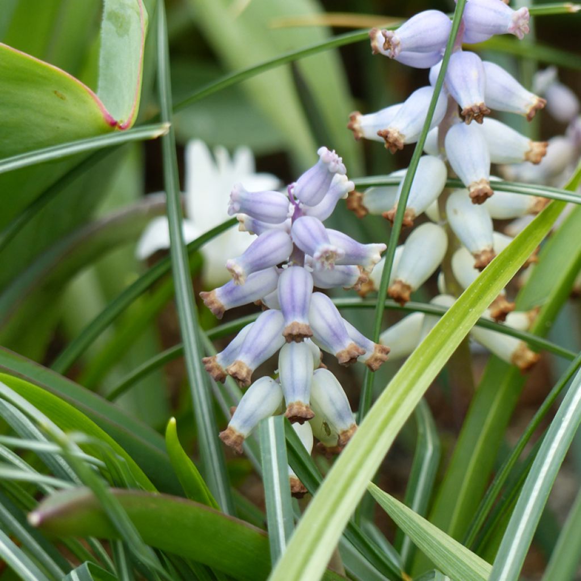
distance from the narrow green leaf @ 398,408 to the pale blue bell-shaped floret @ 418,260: 3.0 cm
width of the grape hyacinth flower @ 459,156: 2.2 cm
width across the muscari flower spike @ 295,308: 1.8 cm
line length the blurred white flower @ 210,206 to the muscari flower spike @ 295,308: 8.1 cm
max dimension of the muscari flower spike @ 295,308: 3.3 cm
